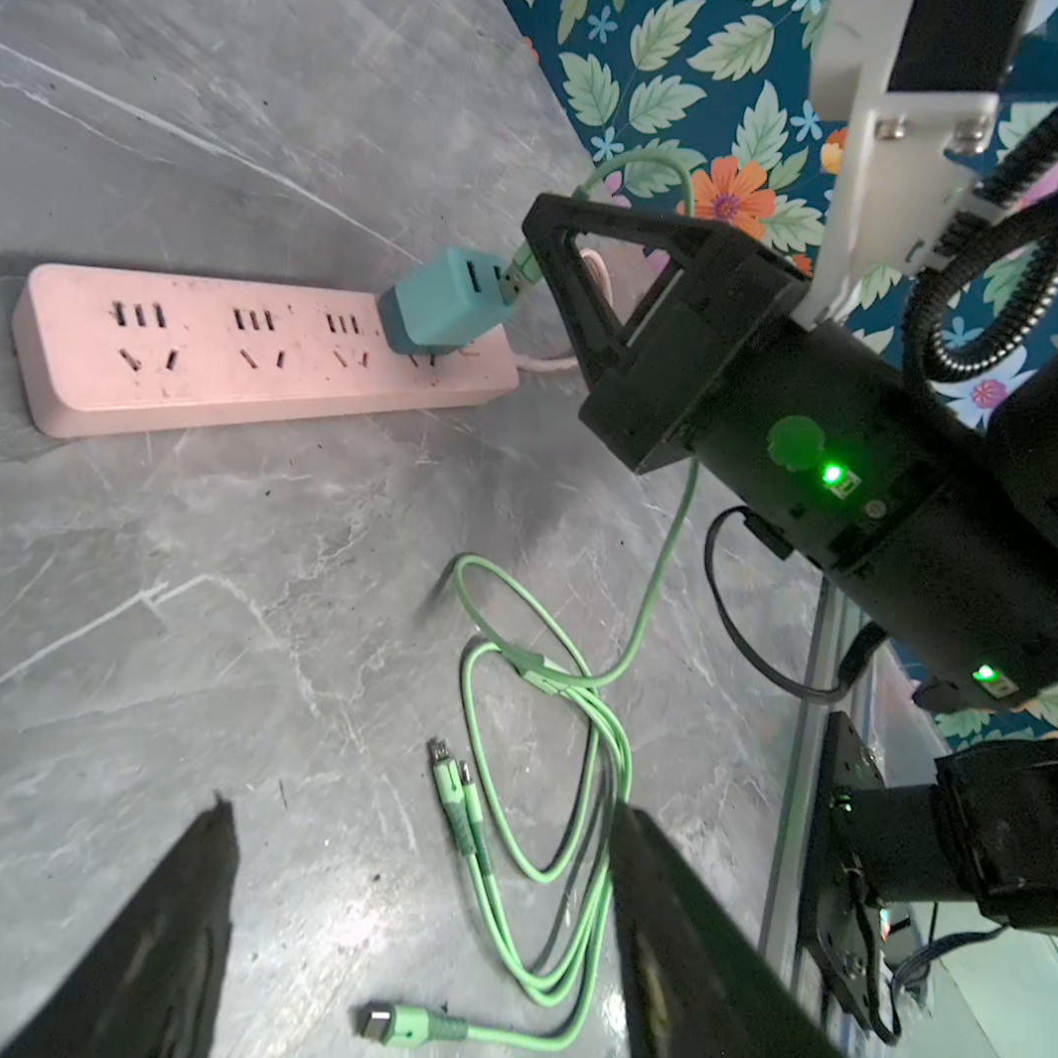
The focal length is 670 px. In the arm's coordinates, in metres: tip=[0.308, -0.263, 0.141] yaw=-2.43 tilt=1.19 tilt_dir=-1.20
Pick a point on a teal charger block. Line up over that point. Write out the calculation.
Teal charger block: at (442, 306)
Spot straight below the gripper: (121, 895)
Error right in the picture ≈ 0.055 m
Error up in the picture ≈ 0.192 m
Picture right, in the arm's axes = (cos(yaw), sin(yaw)) = (cos(-2.43), sin(-2.43)) = (-0.757, -0.653)
Picture up, in the arm's axes = (-sin(yaw), cos(yaw)) = (0.653, -0.757)
Move = error right × picture right + error up × picture up = 0.055 × (-0.757, -0.653) + 0.192 × (0.653, -0.757) = (0.084, -0.181) m
Goal = tip + move = (0.308, -0.263) + (0.084, -0.181) = (0.392, -0.444) m
Length of the move = √(0.084² + (-0.181)²) = 0.200 m
Already lined up (within 0.02 m)? 0.200 ≥ 0.02, so no
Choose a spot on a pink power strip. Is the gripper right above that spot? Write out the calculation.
Pink power strip: at (144, 352)
Spot straight below the gripper: (121, 895)
Error right in the picture ≈ -0.040 m (as if seen from straight overhead; perspective puts the point's pixel right of the landing spot)
Error up in the picture ≈ 0.135 m
Picture right, in the arm's axes = (cos(yaw), sin(yaw)) = (cos(-2.43), sin(-2.43)) = (-0.757, -0.653)
Picture up, in the arm's axes = (-sin(yaw), cos(yaw)) = (0.653, -0.757)
Move = error right × picture right + error up × picture up = -0.040 × (-0.757, -0.653) + 0.135 × (0.653, -0.757) = (0.118, -0.076) m
Goal = tip + move = (0.308, -0.263) + (0.118, -0.076) = (0.426, -0.339) m
Length of the move = √(0.118² + (-0.076)²) = 0.140 m
Lined up (within 0.02 m)? 0.140 ≥ 0.02, so no
